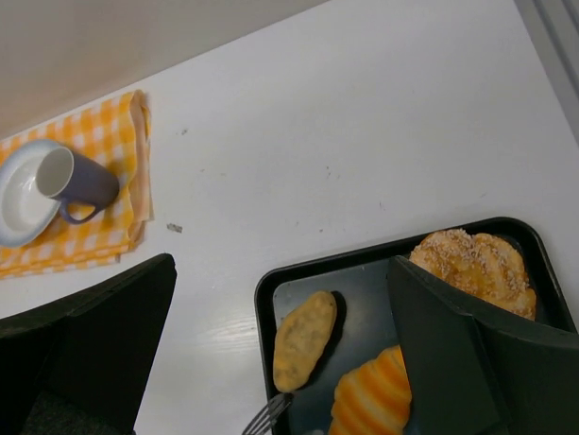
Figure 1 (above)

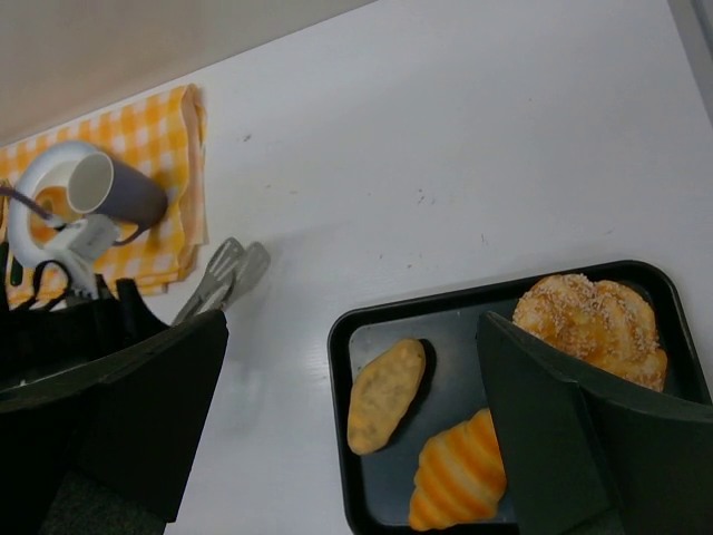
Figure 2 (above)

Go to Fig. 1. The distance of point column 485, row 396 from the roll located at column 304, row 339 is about 38.6 cm.
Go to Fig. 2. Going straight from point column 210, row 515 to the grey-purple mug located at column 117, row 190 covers 41.4 cm.
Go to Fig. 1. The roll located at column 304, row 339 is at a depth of 43.8 cm.
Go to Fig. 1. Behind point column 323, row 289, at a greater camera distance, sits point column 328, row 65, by 8.3 cm.
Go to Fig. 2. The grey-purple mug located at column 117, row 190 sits 54.6 cm from the camera.
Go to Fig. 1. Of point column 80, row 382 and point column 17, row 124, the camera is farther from point column 17, row 124.
